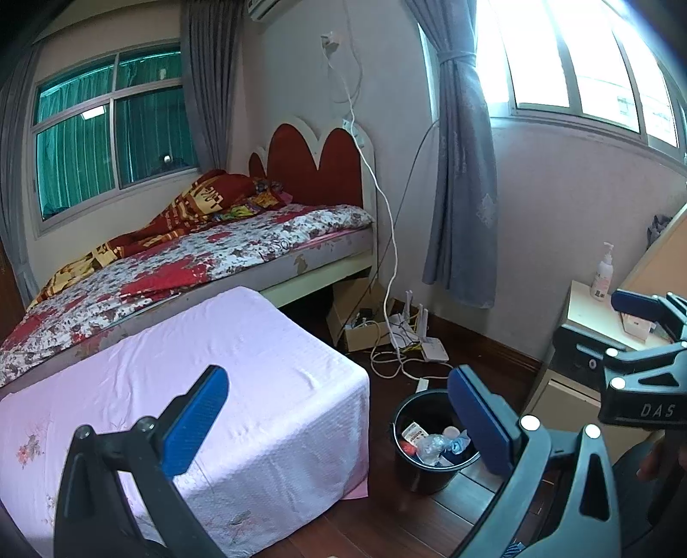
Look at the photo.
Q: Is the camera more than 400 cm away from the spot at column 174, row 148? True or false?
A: False.
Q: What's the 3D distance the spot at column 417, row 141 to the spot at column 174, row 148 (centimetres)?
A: 203.4 cm.
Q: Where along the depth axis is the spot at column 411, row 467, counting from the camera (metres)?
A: 0.464 m.
